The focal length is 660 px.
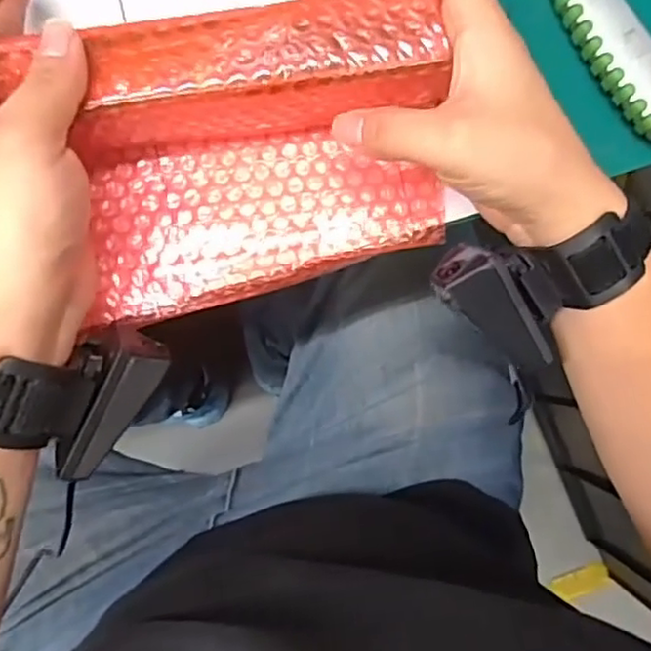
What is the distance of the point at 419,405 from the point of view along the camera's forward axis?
1.631 feet

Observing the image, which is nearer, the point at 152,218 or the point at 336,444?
the point at 152,218

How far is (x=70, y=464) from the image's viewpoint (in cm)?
31.1

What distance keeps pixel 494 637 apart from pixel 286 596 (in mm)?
107

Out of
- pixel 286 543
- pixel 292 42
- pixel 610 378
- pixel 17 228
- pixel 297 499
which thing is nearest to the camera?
pixel 17 228

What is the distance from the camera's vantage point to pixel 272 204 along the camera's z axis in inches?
13.14

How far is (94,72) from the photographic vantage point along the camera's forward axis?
27.8cm

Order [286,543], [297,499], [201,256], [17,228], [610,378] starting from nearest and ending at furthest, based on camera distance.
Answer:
[17,228] < [610,378] < [201,256] < [286,543] < [297,499]

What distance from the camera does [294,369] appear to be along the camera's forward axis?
576 mm

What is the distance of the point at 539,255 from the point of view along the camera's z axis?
0.953ft

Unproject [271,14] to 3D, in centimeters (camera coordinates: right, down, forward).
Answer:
(-2.2, -13.0, 27.6)

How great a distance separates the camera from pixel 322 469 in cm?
49.2

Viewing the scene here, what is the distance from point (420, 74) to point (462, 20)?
0.027 meters

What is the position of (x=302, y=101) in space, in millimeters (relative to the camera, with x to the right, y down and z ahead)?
(-10, -99, 292)

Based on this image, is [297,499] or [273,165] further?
[297,499]

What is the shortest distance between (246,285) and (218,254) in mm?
21

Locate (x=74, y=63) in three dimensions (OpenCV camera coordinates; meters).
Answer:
(-0.098, -0.103, 0.267)

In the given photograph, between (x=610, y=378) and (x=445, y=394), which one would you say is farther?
(x=445, y=394)

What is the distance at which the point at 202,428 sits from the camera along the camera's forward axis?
103.7 cm

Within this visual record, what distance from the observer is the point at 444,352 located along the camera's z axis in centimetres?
50.2

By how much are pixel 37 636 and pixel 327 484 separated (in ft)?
0.718

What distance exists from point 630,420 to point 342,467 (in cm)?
23.5
